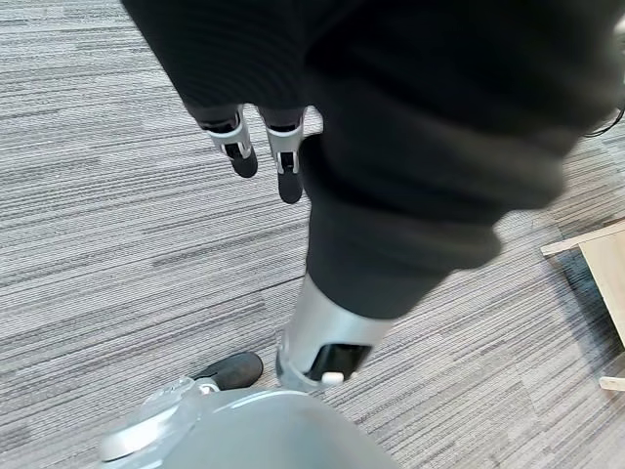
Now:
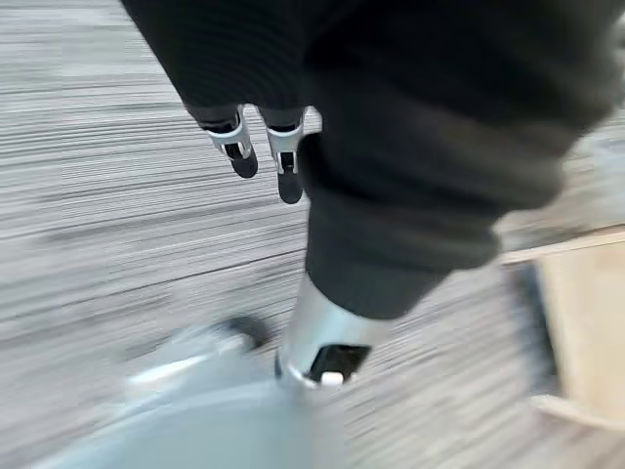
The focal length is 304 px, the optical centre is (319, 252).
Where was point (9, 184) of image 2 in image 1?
[134, 223]
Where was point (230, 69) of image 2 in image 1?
on the gripper
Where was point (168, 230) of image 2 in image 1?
[261, 249]
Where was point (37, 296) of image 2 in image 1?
[164, 313]
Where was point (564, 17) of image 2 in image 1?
on the gripper
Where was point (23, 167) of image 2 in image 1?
[144, 209]
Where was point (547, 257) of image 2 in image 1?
[586, 243]
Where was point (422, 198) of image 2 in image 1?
on the gripper
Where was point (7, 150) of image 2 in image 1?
[130, 197]
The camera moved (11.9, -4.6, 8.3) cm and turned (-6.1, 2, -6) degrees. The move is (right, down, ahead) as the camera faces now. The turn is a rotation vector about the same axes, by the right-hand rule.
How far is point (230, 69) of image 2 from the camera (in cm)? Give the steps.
In image 1: it moves with the camera, so can't triangulate
Estimated depth ≈ 6.5 cm
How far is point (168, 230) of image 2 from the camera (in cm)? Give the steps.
In image 1: (261, 249)
Lens distortion: small
With the camera's turn undone = (261, 249) rotated by (6.1, -2, 6) degrees = (252, 210)
Parallax in x = 252 - 168 = 84 px
Pixels from centre = 252 - 319 = -67 px
Depth = (focal length * move right - pixels from centre * move ahead) / parallax = (304 * 11.9 - (-67) * 8.3) / 84 = (3617.6 - (-556.1)) / 84 = 4173.7 / 84 = 49.7 cm
